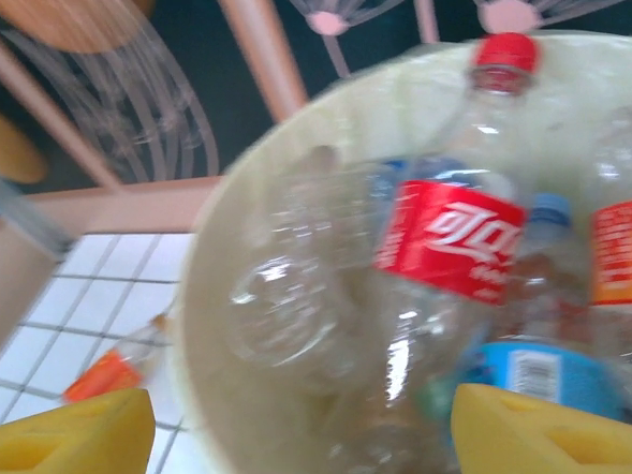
Question: On which side of the blue-labelled bottle located at <534, 369>, left or right as the camera sees it, should a brace go so it doesn't tip when the gripper pushes it sideways?
A) left
B) right
Answer: B) right

Question: If pixel rows were numbered from the bottom of the photo upward, which of the blue-labelled bottle located at <534, 369> or the red-labelled bottle located at <449, 241> would sit on a lower-numbered row?
A) the blue-labelled bottle
B) the red-labelled bottle
Answer: A) the blue-labelled bottle

